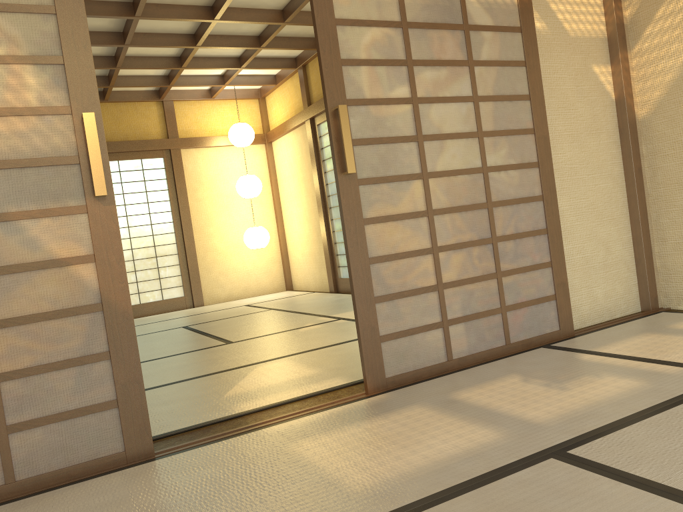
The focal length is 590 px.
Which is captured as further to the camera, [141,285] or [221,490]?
[141,285]

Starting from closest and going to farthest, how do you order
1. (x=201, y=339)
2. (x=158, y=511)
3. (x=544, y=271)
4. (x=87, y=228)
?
(x=158, y=511), (x=87, y=228), (x=544, y=271), (x=201, y=339)

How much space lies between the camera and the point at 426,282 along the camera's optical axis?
283cm

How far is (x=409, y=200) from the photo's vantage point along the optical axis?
9.18ft

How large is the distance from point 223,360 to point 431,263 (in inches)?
70.5

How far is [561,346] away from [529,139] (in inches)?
43.2

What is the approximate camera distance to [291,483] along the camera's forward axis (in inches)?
70.7

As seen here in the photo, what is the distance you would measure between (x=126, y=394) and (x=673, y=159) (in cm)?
320

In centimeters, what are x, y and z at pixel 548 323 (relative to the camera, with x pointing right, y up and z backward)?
(111, -36, -318)

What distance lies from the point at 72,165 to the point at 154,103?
21.2 feet

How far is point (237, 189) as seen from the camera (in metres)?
8.06

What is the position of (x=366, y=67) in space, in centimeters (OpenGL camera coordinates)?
(11, 86, -271)

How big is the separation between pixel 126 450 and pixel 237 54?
5.83m

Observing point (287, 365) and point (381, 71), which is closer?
point (381, 71)

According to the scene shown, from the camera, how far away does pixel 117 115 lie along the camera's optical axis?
26.0ft

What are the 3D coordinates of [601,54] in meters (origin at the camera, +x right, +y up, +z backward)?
(1.58, 1.22, -3.58)

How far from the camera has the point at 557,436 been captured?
73.3 inches

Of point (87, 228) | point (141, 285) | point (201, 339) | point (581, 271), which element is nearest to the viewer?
point (87, 228)

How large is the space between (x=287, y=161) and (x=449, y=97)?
5654 mm

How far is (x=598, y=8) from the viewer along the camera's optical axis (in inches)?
141

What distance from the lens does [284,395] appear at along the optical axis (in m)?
2.84

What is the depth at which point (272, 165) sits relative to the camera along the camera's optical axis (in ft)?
28.9

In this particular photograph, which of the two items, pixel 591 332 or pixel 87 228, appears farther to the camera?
pixel 591 332
